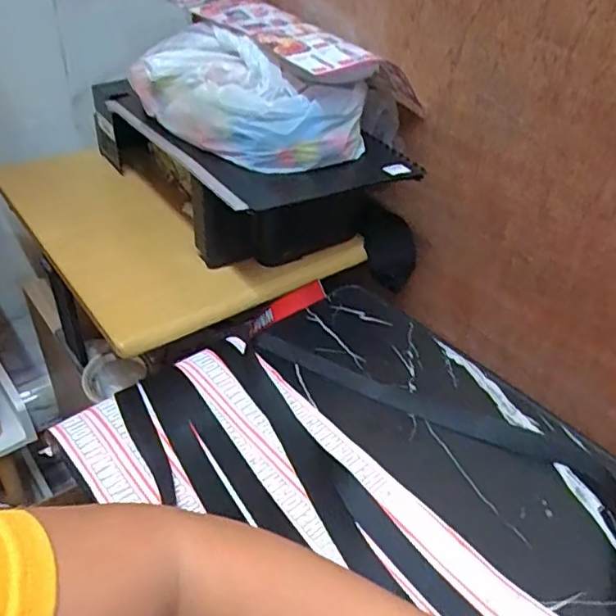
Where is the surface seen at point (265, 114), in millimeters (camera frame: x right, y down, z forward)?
(-43, -199, 603)

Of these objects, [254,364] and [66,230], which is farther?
[66,230]

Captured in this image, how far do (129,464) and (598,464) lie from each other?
0.43 meters

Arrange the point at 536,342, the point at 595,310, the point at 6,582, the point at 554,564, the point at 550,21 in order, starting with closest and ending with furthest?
the point at 6,582, the point at 554,564, the point at 550,21, the point at 595,310, the point at 536,342

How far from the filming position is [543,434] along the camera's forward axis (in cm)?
57.1

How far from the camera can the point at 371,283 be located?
793mm

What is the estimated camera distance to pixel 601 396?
2.254 ft

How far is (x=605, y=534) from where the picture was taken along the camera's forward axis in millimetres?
493

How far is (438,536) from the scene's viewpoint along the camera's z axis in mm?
484

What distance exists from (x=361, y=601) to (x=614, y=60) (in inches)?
20.96

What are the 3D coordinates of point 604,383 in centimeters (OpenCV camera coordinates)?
(34.1, 8.7, 67.6)

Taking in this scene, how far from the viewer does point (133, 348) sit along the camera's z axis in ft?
2.01

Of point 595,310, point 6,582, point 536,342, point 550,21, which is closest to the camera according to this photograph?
point 6,582

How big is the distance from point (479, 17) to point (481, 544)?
548 millimetres

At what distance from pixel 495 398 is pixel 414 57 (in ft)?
1.40

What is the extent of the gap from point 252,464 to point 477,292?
39.3cm

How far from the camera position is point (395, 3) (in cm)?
71.8

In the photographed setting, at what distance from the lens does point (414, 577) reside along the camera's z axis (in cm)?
45.7

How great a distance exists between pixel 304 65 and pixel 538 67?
245 mm

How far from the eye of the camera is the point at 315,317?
68.6 centimetres

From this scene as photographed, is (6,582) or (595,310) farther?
(595,310)

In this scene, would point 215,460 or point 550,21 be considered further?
point 550,21

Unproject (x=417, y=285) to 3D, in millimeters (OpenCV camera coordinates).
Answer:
(152, -31, 817)
